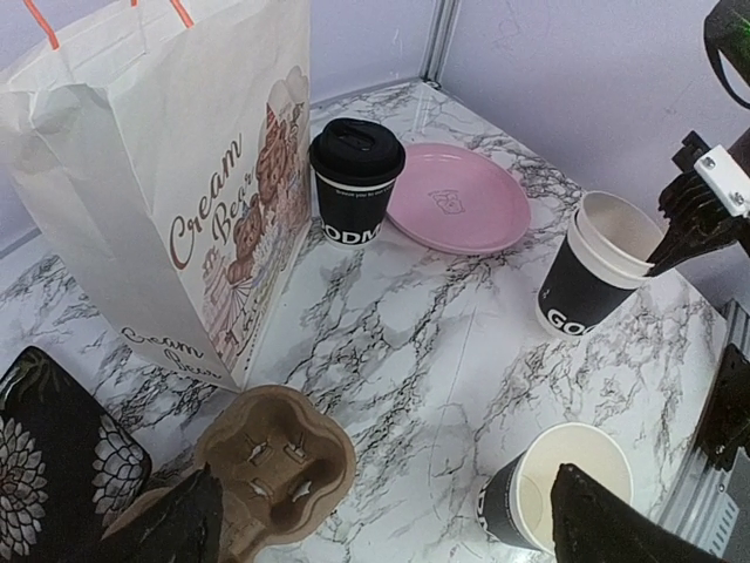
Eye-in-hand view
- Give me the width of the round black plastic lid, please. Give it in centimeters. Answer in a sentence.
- I'd put it at 8.6 centimeters.
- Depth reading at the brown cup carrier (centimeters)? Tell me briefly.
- 28.9 centimeters or so.
